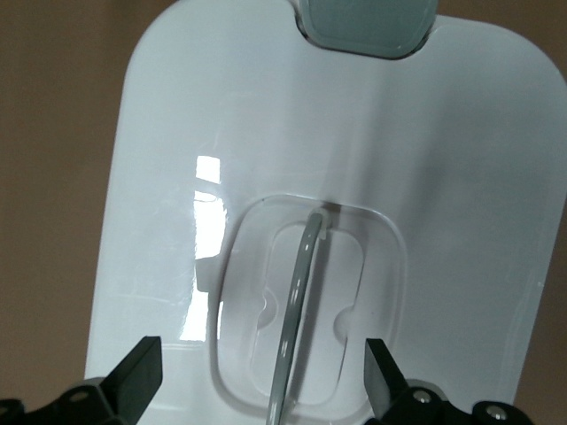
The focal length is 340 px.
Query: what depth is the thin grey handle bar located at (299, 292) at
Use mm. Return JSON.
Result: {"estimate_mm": 197}
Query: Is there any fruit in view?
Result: No, none in view.
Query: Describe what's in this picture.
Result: Two black gripper fingers are over a glossy white plastic lid-like panel with a grey bar handle in a recess, on a plain brown surface.
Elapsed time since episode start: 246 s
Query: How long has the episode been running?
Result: It has been running for 246 s.
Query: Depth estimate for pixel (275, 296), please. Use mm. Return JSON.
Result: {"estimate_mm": 201}
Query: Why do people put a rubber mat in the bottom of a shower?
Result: It gives grip underfoot so you're less likely to slip.
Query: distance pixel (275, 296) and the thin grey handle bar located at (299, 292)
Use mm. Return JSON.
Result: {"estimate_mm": 15}
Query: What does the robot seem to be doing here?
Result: Reaching for a handle, apparently
